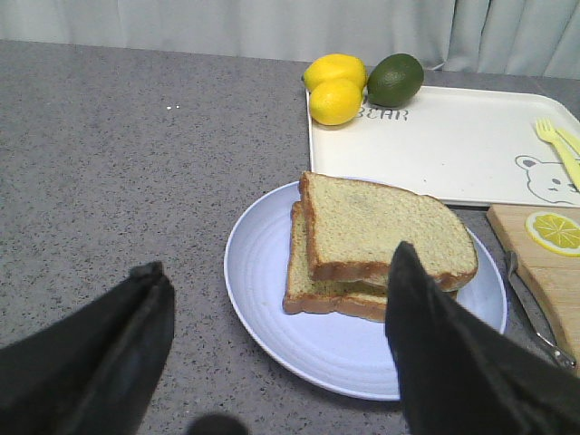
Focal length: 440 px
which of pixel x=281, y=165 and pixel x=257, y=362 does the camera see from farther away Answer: pixel x=281, y=165
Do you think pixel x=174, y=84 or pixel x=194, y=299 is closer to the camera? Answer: pixel x=194, y=299
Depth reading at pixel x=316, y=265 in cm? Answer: approx. 31.1 centimeters
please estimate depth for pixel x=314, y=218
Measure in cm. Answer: approx. 35.0 centimeters
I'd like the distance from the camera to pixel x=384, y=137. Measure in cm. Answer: approx. 57.3 centimeters
